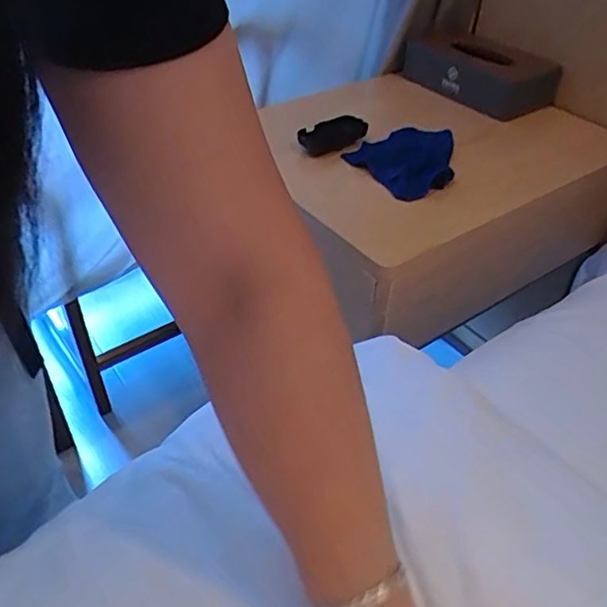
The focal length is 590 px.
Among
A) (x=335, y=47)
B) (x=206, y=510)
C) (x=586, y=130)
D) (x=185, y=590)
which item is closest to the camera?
(x=185, y=590)

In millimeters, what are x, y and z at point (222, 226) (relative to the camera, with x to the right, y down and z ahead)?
(-39, -37, 282)

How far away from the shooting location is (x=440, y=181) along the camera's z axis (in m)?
0.805

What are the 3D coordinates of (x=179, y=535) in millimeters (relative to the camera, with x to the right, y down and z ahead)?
(-90, 167, 426)

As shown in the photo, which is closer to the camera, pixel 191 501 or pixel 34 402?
pixel 191 501

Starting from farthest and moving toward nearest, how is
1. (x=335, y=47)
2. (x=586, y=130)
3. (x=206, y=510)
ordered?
(x=335, y=47) > (x=586, y=130) > (x=206, y=510)

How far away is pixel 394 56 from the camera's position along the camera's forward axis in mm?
1091

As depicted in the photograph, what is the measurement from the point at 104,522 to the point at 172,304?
224 mm

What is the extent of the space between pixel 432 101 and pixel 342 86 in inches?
7.95

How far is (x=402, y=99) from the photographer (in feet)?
3.526

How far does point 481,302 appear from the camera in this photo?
0.860 metres

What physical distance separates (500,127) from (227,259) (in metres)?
0.768

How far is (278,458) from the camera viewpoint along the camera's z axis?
0.988 feet

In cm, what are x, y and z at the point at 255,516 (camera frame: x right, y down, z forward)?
(-3.5, 15.3, 42.4)

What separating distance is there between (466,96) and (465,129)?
0.087m

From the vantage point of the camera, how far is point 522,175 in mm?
860

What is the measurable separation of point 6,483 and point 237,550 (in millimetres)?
351

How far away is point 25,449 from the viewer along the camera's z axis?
635 mm

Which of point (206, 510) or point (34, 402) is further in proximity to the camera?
point (34, 402)

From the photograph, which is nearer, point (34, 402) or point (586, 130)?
point (34, 402)

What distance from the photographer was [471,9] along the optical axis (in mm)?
1044

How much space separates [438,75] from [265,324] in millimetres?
892

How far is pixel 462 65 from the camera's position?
1002mm
